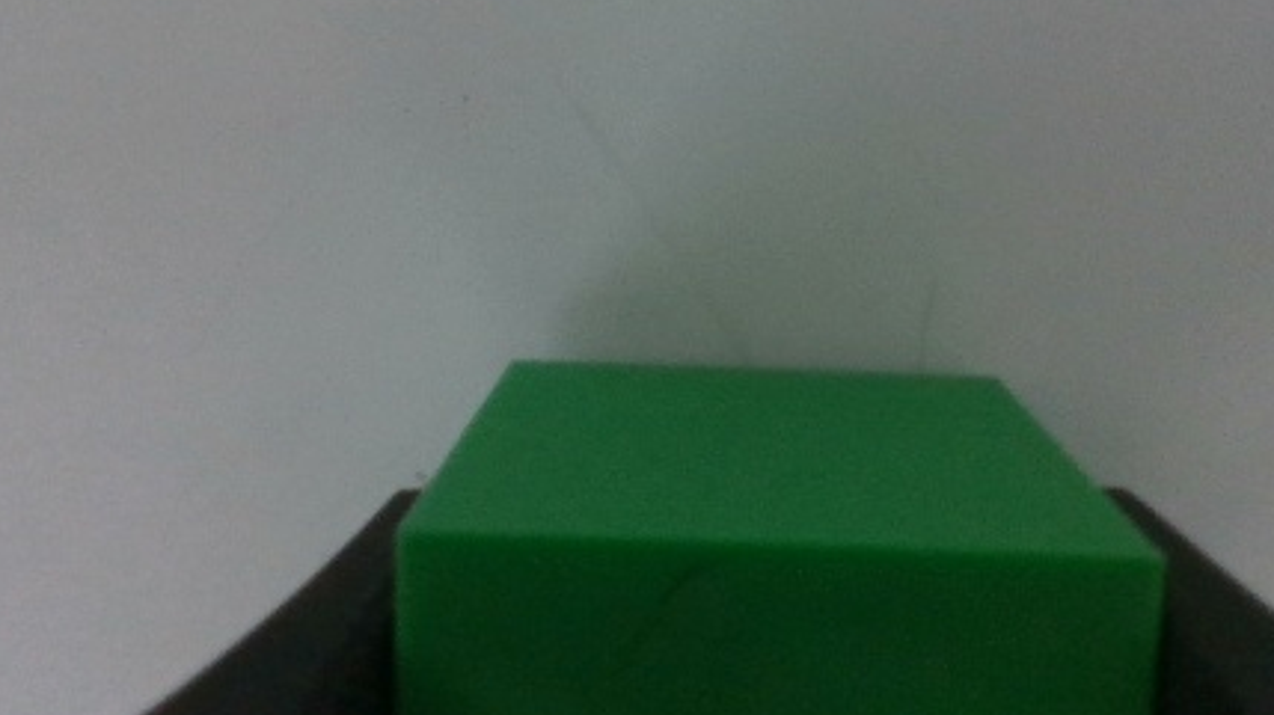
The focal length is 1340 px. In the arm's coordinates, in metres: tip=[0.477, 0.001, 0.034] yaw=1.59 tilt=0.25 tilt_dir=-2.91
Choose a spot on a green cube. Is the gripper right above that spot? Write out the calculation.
Green cube: at (767, 577)
Where the gripper would land: (752, 604)
Error right in the picture ≈ 0.001 m
Error up in the picture ≈ 0.011 m
Picture right, in the arm's axes = (cos(yaw), sin(yaw)) = (cos(1.59), sin(1.59)) = (-0.019, 1.000)
Picture up, in the arm's axes = (-sin(yaw), cos(yaw)) = (-1.000, -0.019)
Move = error right × picture right + error up × picture up = 0.001 × (-0.019, 1.000) + 0.011 × (-1.000, -0.019) = (-0.011, 0.001) m
New position = tip + move = (0.477, 0.001) + (-0.011, 0.001) = (0.466, 0.002) m
Length of the move = √((-0.011)² + 0.001²) = 0.011 m
Lined up (within 0.02 m)? 0.011 < 0.02, so yes
